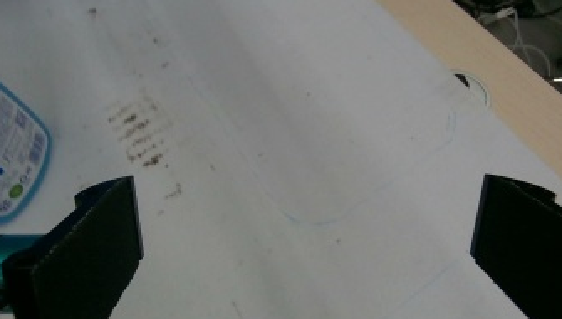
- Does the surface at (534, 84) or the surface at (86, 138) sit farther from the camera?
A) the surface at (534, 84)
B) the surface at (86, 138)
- A) the surface at (534, 84)
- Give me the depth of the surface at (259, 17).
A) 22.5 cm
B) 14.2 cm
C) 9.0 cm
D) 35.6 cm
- D) 35.6 cm
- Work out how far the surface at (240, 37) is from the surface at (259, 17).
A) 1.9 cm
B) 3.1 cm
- B) 3.1 cm
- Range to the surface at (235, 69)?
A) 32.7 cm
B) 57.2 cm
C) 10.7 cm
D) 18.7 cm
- A) 32.7 cm
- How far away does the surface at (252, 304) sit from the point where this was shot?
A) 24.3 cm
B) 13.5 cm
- A) 24.3 cm
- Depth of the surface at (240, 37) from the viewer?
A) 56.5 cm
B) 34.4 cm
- B) 34.4 cm
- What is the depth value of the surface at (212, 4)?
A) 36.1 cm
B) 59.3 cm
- A) 36.1 cm
